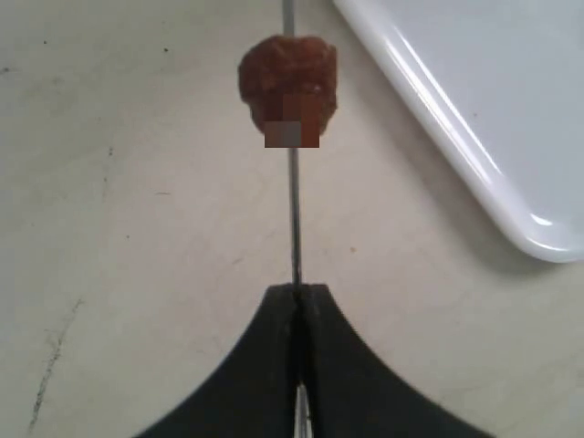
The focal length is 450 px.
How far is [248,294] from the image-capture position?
207 millimetres

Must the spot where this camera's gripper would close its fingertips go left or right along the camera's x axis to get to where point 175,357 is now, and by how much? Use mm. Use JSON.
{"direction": "left", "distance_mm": 54}

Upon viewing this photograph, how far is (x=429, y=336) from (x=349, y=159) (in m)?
0.089

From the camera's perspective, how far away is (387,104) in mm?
206

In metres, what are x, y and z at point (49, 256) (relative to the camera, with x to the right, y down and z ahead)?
(-0.110, 0.026, 0.207)

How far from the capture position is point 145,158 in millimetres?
206

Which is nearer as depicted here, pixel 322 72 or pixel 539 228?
pixel 322 72

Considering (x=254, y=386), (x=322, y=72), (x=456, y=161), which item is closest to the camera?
(x=254, y=386)

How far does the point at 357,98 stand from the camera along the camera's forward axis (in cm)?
20.6

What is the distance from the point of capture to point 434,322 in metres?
0.208

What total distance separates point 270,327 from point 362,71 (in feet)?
0.480

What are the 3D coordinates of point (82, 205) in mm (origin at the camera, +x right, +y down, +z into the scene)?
(-95, 3, 207)

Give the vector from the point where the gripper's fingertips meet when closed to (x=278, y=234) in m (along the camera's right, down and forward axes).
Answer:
(-0.007, -0.015, 0.088)

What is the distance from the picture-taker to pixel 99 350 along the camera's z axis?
0.208 metres

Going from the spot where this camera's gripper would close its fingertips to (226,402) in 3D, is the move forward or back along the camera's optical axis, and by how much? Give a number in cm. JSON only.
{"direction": "back", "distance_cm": 5.2}

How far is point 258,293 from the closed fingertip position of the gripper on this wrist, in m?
0.090

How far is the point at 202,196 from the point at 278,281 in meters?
0.053

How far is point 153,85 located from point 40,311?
0.116m

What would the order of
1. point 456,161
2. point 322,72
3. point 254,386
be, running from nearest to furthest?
point 254,386 → point 322,72 → point 456,161

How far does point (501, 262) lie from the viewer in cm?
20.7

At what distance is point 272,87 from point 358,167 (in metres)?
0.114

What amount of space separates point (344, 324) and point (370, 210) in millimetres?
118

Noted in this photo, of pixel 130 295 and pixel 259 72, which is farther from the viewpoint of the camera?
pixel 130 295

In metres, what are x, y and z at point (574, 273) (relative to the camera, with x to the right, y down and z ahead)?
(0.130, 0.034, 0.207)

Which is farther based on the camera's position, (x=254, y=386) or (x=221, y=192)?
(x=221, y=192)

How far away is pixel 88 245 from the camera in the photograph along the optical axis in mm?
207

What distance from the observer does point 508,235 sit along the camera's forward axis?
0.199 metres
